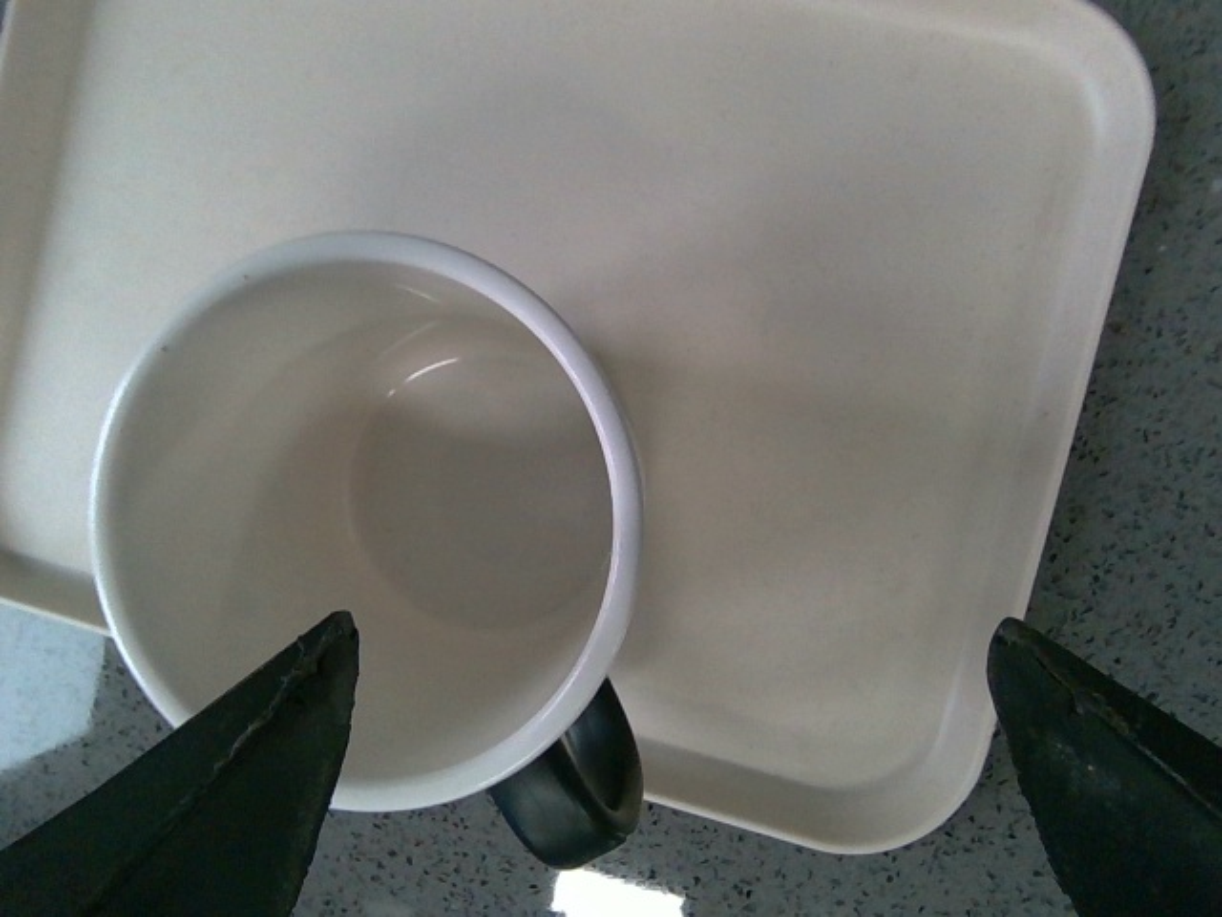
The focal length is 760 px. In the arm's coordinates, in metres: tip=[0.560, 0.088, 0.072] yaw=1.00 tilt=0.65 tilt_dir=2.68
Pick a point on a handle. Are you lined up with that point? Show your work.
Handle: at (569, 803)
Where the gripper would land if lowered straight down: (671, 600)
Error right in the image ≈ -0.017 m
Error up in the image ≈ -0.032 m
Image right, in the arm's axes = (cos(yaw), sin(yaw)) = (cos(1.00), sin(1.00)) = (0.540, 0.841)
Image up, in the arm's axes = (-sin(yaw), cos(yaw)) = (-0.841, 0.540)
Move = error right × image right + error up × image up = -0.017 × (0.540, 0.841) + (-0.032) × (-0.841, 0.540) = (0.018, -0.032) m
Target = tip + move = (0.560, 0.088) + (0.018, -0.032) = (0.578, 0.056) m
Distance to move = √(0.018² + (-0.032)²) = 0.037 m
Lined up (within 0.02 m)? 0.037 ≥ 0.02, so no
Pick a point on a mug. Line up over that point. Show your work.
Mug: at (367, 428)
Where the gripper would land if lowered straight down: (671, 600)
Error right in the image ≈ -0.084 m
Error up in the image ≈ 0.045 m
Image right, in the arm's axes = (cos(yaw), sin(yaw)) = (cos(1.00), sin(1.00)) = (0.540, 0.841)
Image up, in the arm's axes = (-sin(yaw), cos(yaw)) = (-0.841, 0.540)
Move = error right × image right + error up × image up = -0.084 × (0.540, 0.841) + 0.045 × (-0.841, 0.540) = (-0.083, -0.046) m
Target = tip + move = (0.560, 0.088) + (-0.083, -0.046) = (0.477, 0.042) m
Distance to move = √((-0.083)² + (-0.046)²) = 0.095 m
Lined up before the move (within 0.02 m)? 0.095 ≥ 0.02, so no
